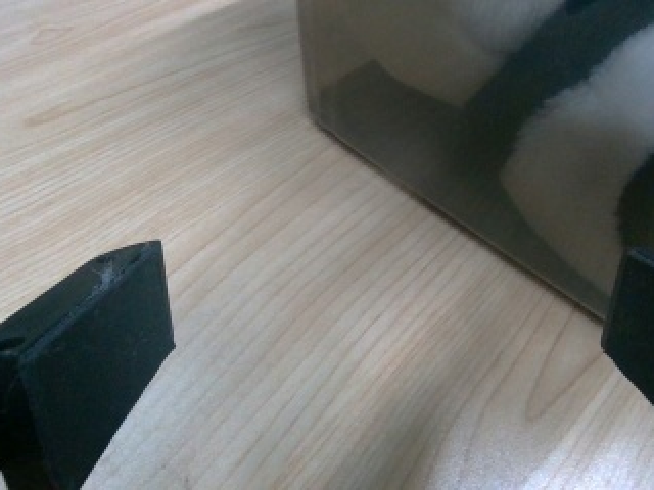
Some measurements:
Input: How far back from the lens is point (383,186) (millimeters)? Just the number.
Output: 188
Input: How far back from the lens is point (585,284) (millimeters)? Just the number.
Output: 147
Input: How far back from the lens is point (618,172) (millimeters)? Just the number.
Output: 102
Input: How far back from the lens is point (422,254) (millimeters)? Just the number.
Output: 170
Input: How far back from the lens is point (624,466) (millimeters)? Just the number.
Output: 131
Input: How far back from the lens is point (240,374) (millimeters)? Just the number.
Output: 141
